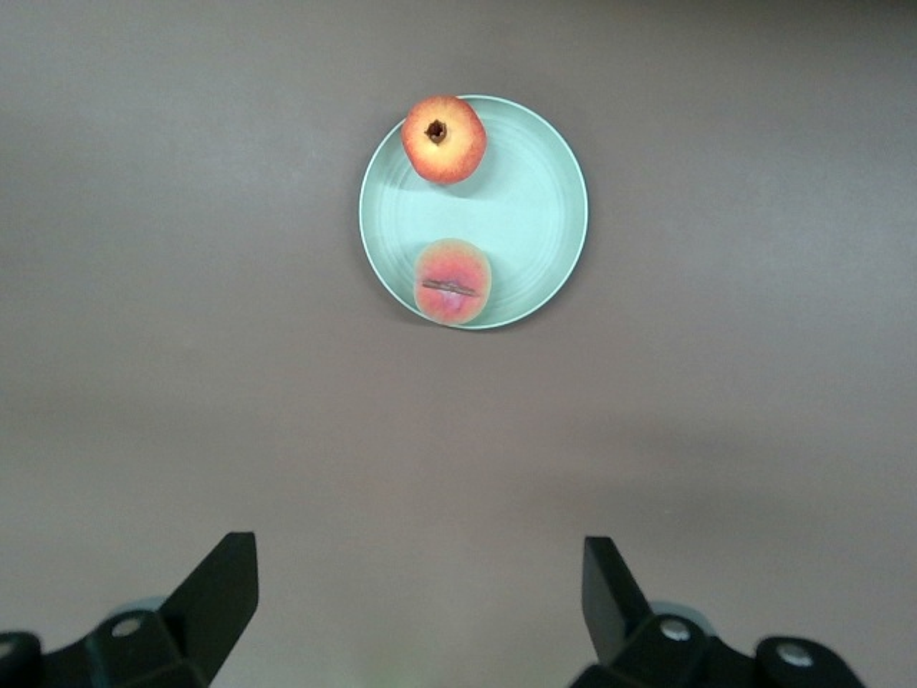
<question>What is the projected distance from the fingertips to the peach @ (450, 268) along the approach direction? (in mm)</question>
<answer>364 millimeters</answer>
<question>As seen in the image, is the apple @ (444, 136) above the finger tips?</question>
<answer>yes</answer>
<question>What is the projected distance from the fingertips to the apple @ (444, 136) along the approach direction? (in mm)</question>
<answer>338 millimeters</answer>
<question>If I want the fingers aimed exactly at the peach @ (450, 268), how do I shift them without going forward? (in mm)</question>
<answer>right: 4 millimeters / up: 90 millimeters</answer>
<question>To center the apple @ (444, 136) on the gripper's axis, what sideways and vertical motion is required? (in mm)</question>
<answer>left: 1 millimeter / up: 202 millimeters</answer>
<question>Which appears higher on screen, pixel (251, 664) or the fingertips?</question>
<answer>the fingertips</answer>
